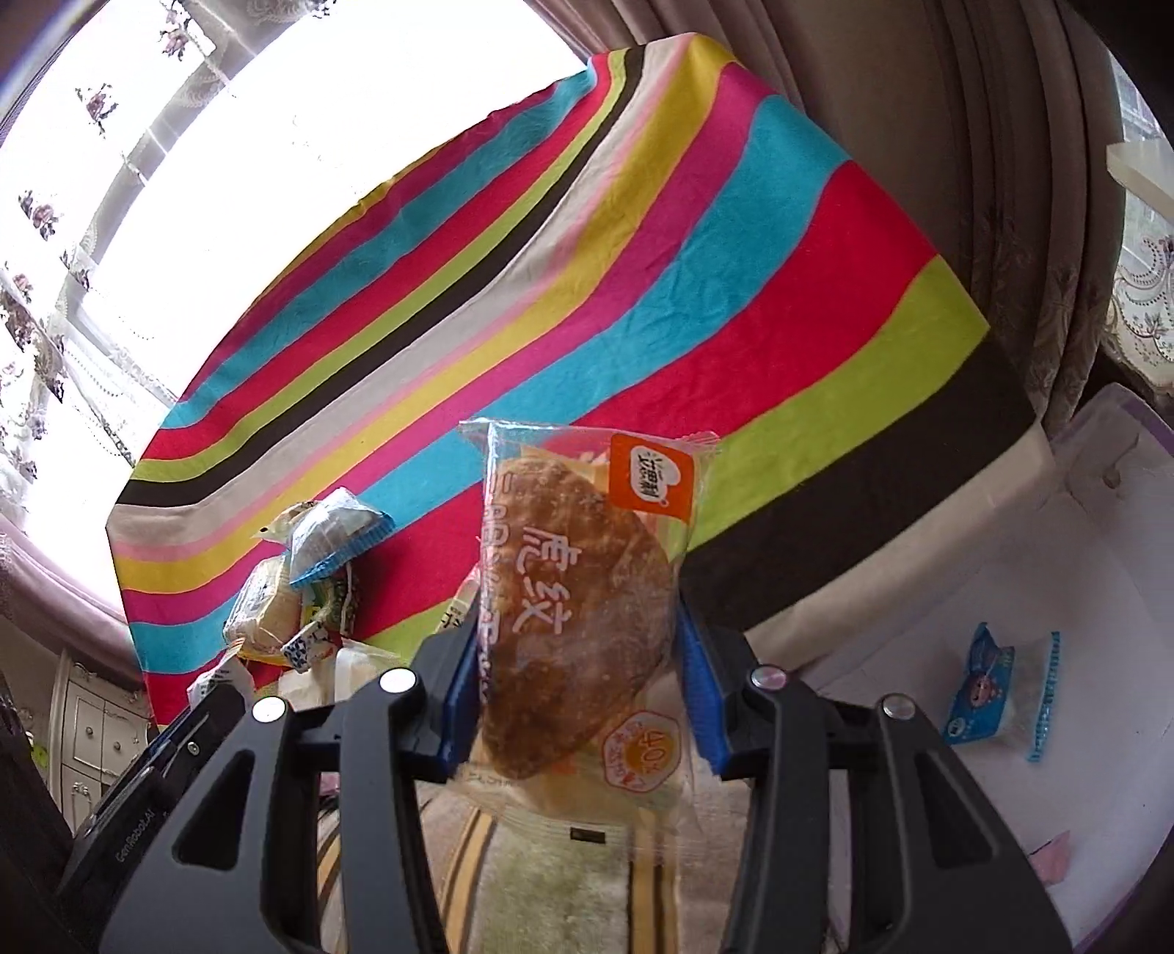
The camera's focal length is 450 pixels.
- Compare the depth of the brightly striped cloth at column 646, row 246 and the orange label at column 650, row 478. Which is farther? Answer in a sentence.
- The more distant is the brightly striped cloth.
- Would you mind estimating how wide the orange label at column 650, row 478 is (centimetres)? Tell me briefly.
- Something like 2.3cm.
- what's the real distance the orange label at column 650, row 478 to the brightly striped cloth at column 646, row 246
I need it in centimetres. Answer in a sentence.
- That's roughly 23.1cm.
